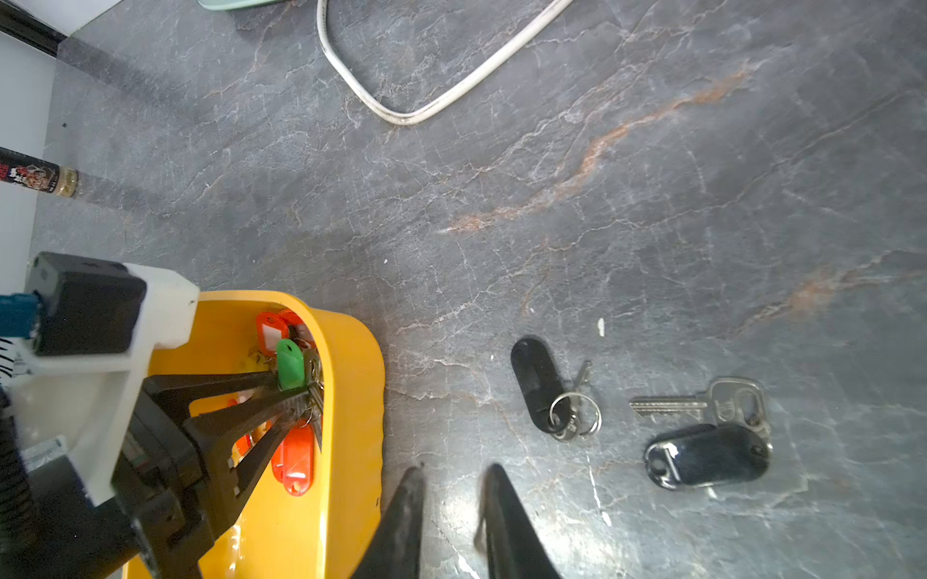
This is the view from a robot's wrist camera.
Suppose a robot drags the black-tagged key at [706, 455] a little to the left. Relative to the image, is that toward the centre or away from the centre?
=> Toward the centre
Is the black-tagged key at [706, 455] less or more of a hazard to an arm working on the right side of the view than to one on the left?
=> More
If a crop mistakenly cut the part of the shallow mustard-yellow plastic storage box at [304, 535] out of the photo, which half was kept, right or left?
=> Right
